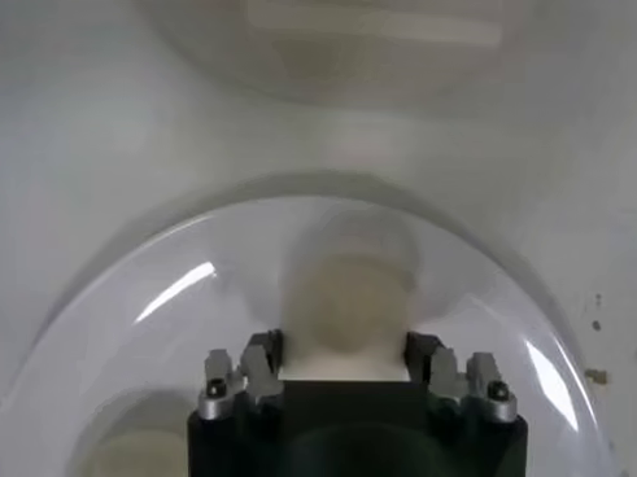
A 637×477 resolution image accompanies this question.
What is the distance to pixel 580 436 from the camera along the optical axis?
0.777ft

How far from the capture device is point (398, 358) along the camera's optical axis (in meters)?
0.24

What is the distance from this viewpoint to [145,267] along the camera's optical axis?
0.23 metres

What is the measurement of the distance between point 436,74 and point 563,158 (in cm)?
9.7

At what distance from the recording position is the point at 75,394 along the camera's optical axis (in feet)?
0.72

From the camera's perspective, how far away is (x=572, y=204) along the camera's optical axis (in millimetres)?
263

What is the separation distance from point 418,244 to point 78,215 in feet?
0.64

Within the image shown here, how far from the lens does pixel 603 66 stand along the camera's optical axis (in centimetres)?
27.9

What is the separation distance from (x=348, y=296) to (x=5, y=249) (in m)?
0.20

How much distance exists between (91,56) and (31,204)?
0.10 meters

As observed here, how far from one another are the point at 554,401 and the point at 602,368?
4.0cm

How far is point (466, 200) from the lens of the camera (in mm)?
259

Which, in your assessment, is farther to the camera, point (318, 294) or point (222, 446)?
point (318, 294)

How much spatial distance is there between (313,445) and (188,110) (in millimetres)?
205

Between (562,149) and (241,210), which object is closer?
(241,210)

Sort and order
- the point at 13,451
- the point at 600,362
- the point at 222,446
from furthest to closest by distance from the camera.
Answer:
the point at 600,362 > the point at 13,451 > the point at 222,446

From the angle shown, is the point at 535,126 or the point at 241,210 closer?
the point at 241,210

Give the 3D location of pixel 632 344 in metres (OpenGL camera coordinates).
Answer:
(0.190, -0.064, -0.253)

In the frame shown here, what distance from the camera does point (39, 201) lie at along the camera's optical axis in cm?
24.4

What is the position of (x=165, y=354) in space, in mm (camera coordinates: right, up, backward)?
(-83, -63, -231)

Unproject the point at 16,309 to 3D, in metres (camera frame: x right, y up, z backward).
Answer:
(-0.167, -0.039, -0.234)

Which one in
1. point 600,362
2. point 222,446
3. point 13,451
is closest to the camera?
point 222,446

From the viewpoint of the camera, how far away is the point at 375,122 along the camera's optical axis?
26.3 cm
